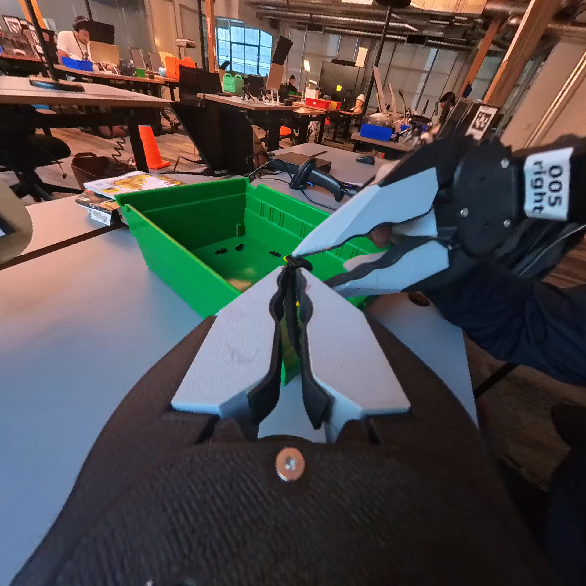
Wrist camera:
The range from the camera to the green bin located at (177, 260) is 25 cm.
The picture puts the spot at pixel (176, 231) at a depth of 38 cm.
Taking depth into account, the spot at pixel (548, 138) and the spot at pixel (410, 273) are 661 cm apart.
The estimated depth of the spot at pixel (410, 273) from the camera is 17 cm.
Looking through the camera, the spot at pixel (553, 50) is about 416 cm away.
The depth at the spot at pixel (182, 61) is 415 cm.
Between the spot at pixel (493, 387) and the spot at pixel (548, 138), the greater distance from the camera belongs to the spot at pixel (548, 138).
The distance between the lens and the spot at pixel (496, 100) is 258 cm.
